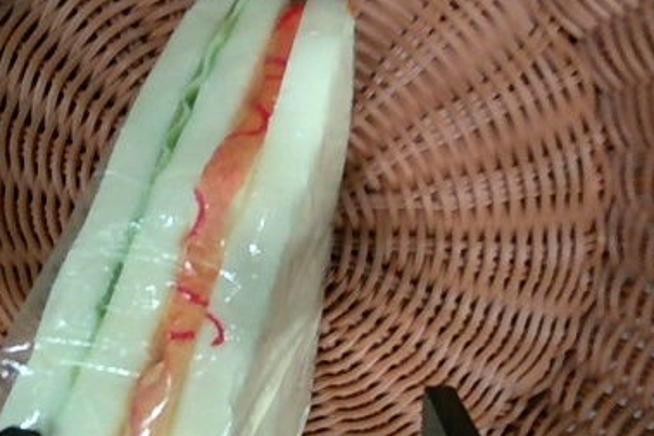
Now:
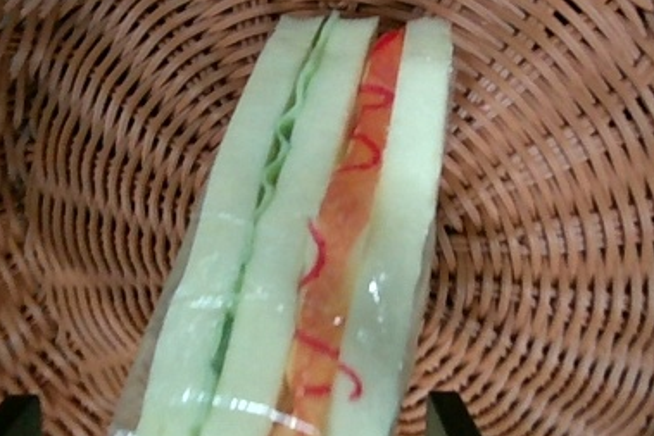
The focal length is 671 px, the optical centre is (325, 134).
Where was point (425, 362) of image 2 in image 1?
[348, 317]
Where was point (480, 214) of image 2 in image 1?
[396, 173]
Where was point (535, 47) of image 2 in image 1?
[442, 18]
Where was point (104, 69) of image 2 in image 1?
[31, 45]
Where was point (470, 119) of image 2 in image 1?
[385, 85]
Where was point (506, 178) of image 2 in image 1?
[419, 139]
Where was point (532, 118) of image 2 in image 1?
[441, 83]
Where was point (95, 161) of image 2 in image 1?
[24, 136]
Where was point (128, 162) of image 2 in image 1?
[58, 137]
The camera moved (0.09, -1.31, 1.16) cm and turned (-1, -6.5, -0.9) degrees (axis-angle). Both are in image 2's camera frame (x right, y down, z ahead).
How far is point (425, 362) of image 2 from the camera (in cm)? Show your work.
In image 1: (348, 317)
Lens distortion: small
With the camera's turn undone = (348, 317) rotated by (1, 6.5, 0.9) degrees = (422, 307)
Parallax in y = 307 - 362 = -55 px
Pixels from centre = 307 - 134 = 173 px
Depth = (focal length * move down - pixels from centre * move ahead) / parallax = (671 * (-1.31) - 173 * 1.16) / (-55) = (-879.01 - 200.68) / (-55) = -1079.69 / (-55) = 19.6 cm
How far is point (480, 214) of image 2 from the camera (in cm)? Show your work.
In image 1: (396, 173)
Lens distortion: small
With the camera's turn undone = (396, 173) rotated by (1, 6.5, 0.9) degrees = (474, 164)
Parallax in y = 164 - 214 = -50 px
Pixels from centre = 164 - 134 = 30 px
Depth = (focal length * move down - pixels from centre * move ahead) / parallax = (671 * (-1.31) - 30 * 1.16) / (-50) = (-879.01 - 34.8) / (-50) = -913.81 / (-50) = 18.3 cm
